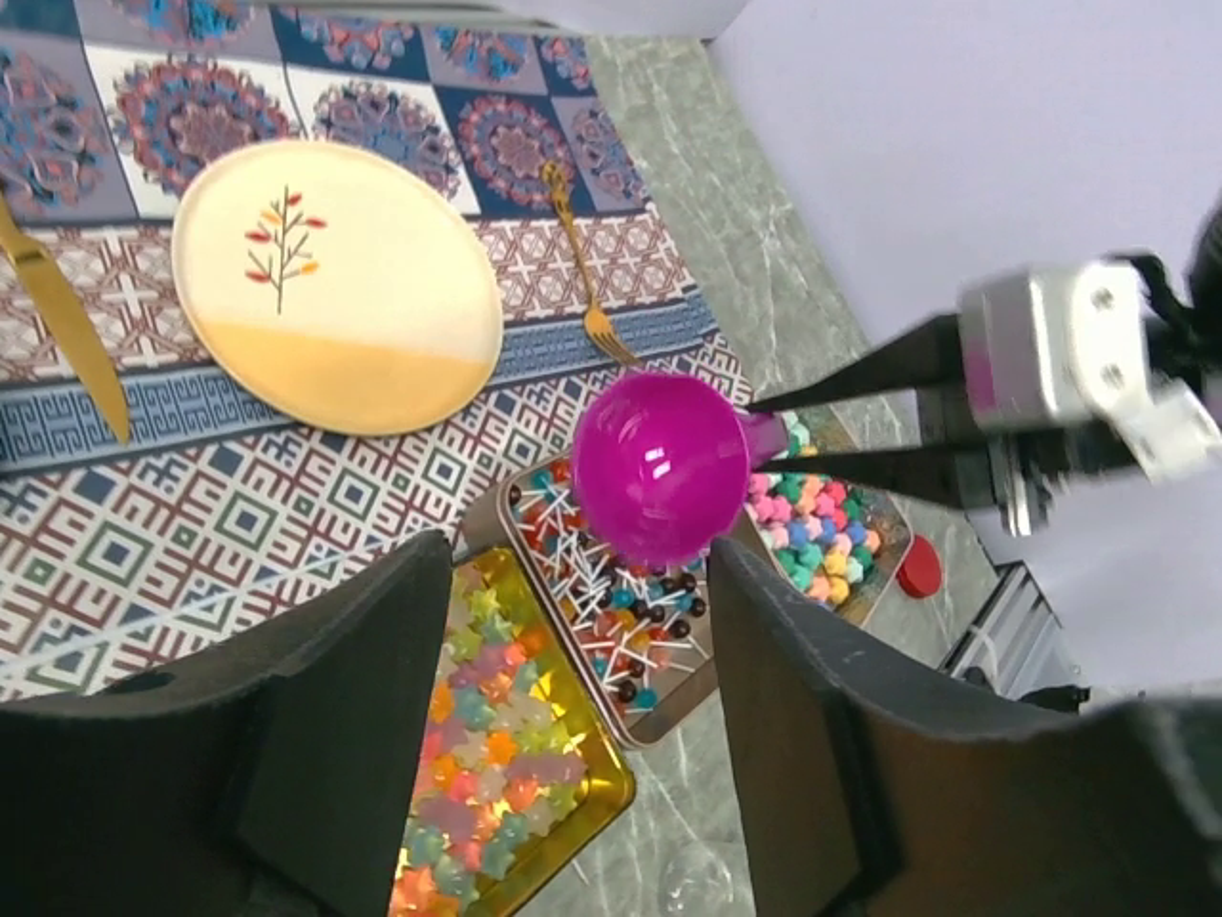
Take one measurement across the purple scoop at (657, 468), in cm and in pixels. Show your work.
Physical span ≈ 6.8 cm
Opposite edges: (608, 543), (712, 387)
Apparent span = √((712 - 608)² + (543 - 387)²) = 187 px
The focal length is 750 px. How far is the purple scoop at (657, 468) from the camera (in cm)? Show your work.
Depth = focal length × physical span / apparent span = 750 × 6.8 / 187 = 27.3 cm
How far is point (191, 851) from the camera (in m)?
0.063
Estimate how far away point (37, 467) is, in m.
0.358
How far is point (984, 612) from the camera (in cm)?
79.8
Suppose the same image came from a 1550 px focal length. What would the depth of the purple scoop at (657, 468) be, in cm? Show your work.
Depth = focal length × physical span / apparent span = 1550 × 6.8 / 187 = 56.4 cm
